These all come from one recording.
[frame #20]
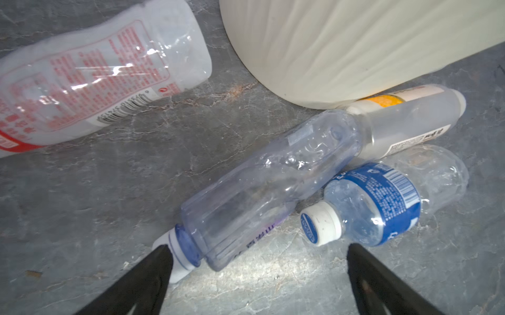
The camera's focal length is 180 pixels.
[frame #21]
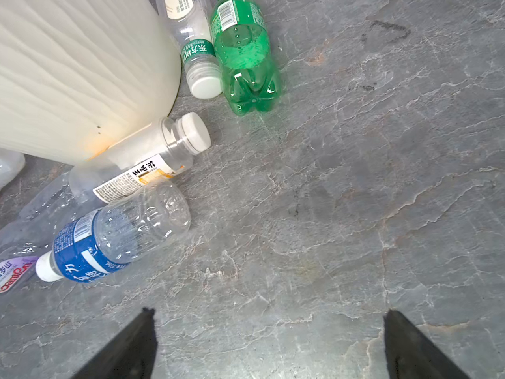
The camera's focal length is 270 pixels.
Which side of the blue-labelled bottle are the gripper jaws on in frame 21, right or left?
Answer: right
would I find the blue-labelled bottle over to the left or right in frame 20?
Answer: right
